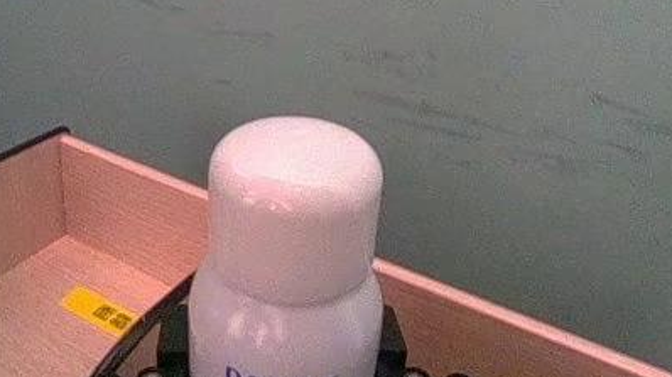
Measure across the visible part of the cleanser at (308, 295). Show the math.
Physical span ≈ 3.9 cm
Endpoints: (189, 295), (380, 295)
Apparent span = 380 − 189 = 191 px
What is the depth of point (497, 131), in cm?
27.3
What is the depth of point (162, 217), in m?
0.282
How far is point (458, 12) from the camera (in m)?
0.265
